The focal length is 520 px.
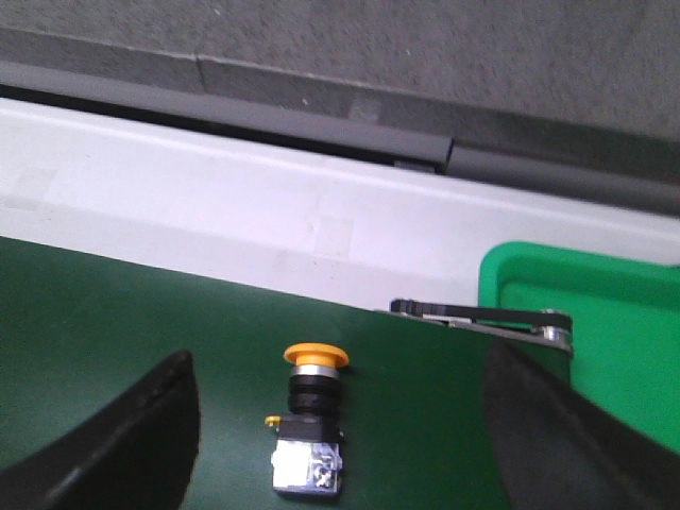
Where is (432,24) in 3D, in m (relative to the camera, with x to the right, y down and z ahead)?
(0.085, -0.192, 0.464)

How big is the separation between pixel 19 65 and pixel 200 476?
16.20 inches

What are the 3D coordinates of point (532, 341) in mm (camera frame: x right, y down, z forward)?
(123, 62, 331)

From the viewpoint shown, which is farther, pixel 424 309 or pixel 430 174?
pixel 430 174

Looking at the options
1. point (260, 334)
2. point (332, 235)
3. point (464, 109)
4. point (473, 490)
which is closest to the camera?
point (473, 490)

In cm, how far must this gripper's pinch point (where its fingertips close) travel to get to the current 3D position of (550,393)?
4.4

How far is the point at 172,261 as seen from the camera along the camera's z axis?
42.7 cm

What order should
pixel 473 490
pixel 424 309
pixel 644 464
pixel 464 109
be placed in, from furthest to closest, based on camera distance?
pixel 464 109, pixel 424 309, pixel 473 490, pixel 644 464

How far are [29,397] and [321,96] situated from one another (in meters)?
0.299

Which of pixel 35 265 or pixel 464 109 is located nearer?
pixel 35 265

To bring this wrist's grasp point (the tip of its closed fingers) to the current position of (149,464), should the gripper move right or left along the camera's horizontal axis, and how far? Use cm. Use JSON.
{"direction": "left", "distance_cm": 3.4}

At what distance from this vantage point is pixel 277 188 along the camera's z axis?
474mm

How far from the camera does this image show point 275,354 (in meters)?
0.324

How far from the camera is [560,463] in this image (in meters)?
0.080

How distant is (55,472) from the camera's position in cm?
6.8

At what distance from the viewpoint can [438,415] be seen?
307 millimetres

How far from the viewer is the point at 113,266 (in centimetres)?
35.0

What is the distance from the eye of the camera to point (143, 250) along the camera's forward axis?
0.432 metres

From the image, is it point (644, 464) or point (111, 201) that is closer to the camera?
point (644, 464)

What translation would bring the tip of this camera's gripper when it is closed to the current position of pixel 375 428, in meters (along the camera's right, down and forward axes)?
(0.019, 0.075, 0.186)

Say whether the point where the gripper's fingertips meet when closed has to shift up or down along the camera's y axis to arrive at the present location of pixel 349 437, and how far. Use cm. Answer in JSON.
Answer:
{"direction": "down", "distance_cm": 7.9}

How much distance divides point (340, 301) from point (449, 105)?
0.178 metres

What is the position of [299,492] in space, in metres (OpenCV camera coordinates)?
(-0.020, 0.133, 0.281)

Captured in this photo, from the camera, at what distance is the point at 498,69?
435 millimetres

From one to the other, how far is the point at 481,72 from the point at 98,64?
32.7 cm

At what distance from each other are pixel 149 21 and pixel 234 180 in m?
0.150

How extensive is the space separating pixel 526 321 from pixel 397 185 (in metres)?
0.187
